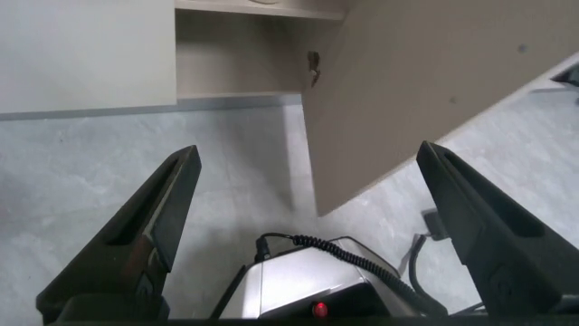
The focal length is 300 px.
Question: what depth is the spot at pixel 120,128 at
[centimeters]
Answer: I'd estimate 82.3cm.

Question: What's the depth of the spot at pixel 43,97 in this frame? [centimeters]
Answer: Maybe 62.8cm.

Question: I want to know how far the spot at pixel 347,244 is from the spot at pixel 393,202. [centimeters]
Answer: Straight line: 45.7cm.

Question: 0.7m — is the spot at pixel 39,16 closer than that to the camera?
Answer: Yes.

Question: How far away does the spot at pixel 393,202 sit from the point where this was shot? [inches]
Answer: The camera is 40.3in from the spot at pixel 393,202.

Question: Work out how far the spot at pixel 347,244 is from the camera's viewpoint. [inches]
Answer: About 25.1in from the camera.

